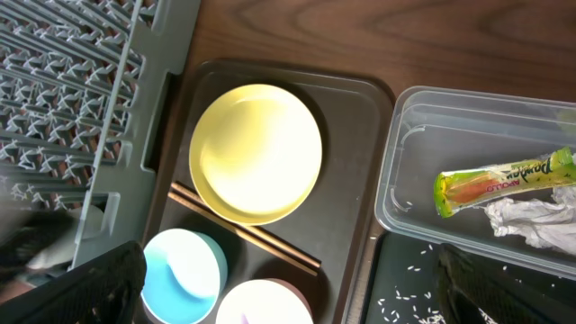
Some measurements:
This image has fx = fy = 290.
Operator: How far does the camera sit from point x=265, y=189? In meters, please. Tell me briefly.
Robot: Estimated at 0.392 meters.
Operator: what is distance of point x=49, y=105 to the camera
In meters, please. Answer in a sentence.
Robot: Its depth is about 0.493 meters.
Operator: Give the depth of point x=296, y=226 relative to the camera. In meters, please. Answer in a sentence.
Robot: I'd say 0.379 meters.
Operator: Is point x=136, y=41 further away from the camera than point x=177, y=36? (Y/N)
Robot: N
